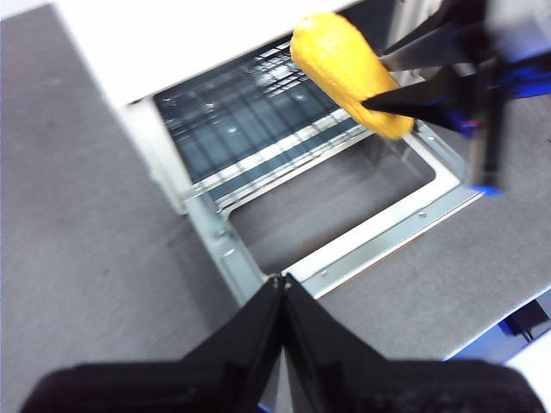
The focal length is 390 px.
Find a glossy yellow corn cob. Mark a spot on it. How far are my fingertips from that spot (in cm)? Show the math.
Where the fingertips would meet: at (285, 300), depth ≈ 12.3 cm
Glossy yellow corn cob: at (331, 52), depth ≈ 29.5 cm
Forward = object depth - fingertip depth = 29.5 - 12.3 = 17.2 cm
Right of the fingertips ≈ 3.6 cm
Down from the fingertips ≈ -14.6 cm
Total distance = √(forward² + right² + down²) = √(17.2² + 3.6² + (-14.6)²) = 22.8 cm
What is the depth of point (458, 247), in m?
0.425
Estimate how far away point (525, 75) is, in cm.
22.6
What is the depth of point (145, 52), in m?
0.292
